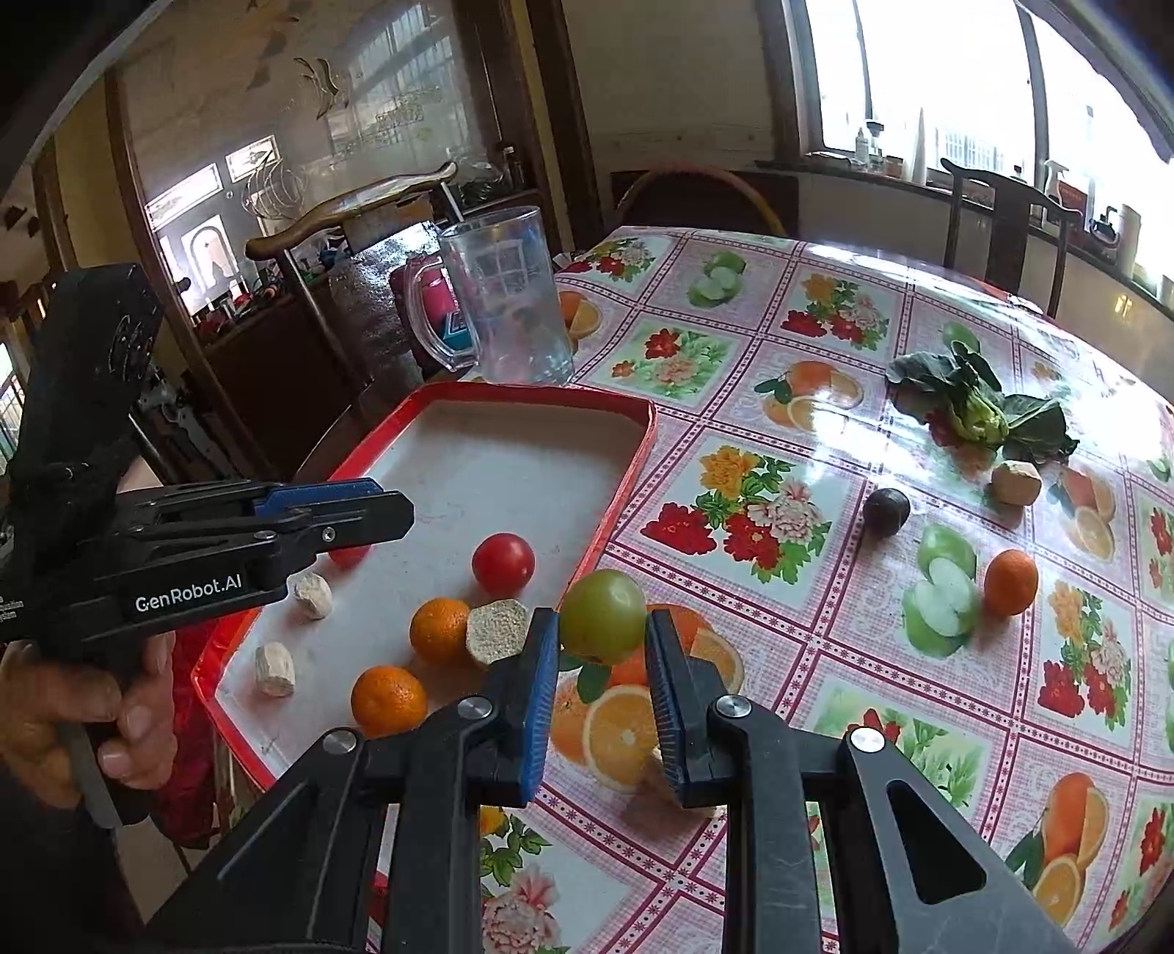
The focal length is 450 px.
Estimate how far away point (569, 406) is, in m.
0.314
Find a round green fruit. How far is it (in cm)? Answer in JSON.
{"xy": [604, 617], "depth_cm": 12.0}
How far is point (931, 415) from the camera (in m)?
0.270
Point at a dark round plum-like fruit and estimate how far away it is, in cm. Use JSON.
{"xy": [886, 511], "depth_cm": 20.6}
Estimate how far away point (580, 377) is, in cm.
37.6
